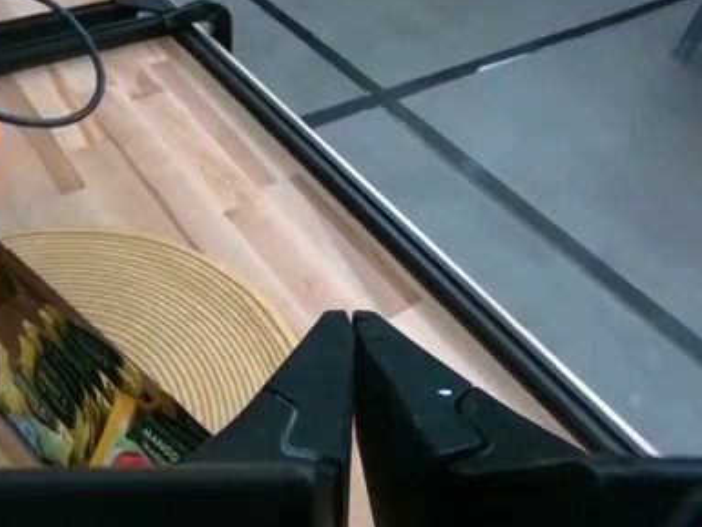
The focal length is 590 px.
what depth is the point at column 310, row 48 at
Options: 1.35 m | 2.32 m | 0.79 m | 0.46 m
2.32 m
is the point at column 657, row 59 closer than 4 m to the camera
Options: No | Yes
Yes
Who's closer to the camera, the point at column 640, row 361 or the point at column 673, row 214?
Options: the point at column 640, row 361 | the point at column 673, row 214
the point at column 640, row 361
From the camera's point of view, is the point at column 498, row 124 or the point at column 119, row 378 farther away?
Options: the point at column 498, row 124 | the point at column 119, row 378
the point at column 498, row 124
I'd like the distance from the camera to the point at column 37, row 144.
Options: 0.31 m | 0.52 m
0.52 m
If I drew a straight line from the point at column 310, row 48 to the point at column 498, row 124, how long would it be?
Options: 0.37 m | 0.08 m | 0.18 m | 0.79 m
0.79 m
